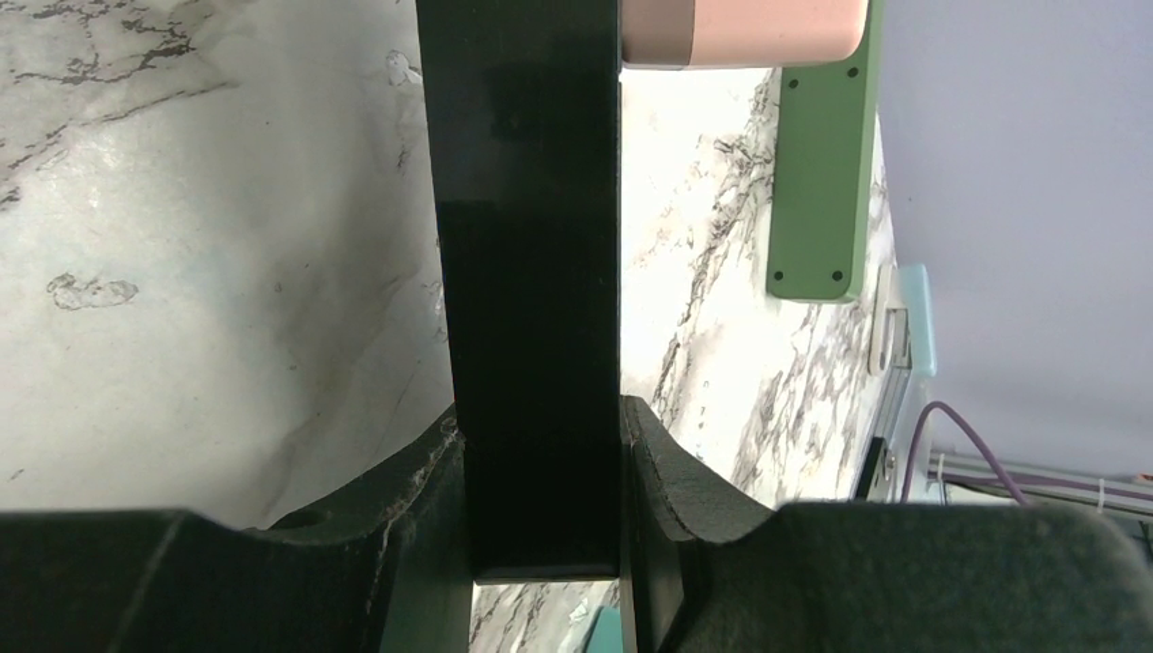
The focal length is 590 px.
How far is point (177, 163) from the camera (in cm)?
11.2
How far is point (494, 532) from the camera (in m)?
0.12
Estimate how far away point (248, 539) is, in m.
0.04
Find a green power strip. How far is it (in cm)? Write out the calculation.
Location: (823, 176)
Edges: (777, 146), (872, 153)
Span in the image = sqrt((872 - 777)^2 + (153 - 146)^2) = 95 px
Real span: about 5.0 cm
Distance = focal length * real span / span in the image = 590 * 5.0 / 95 = 31.1 cm
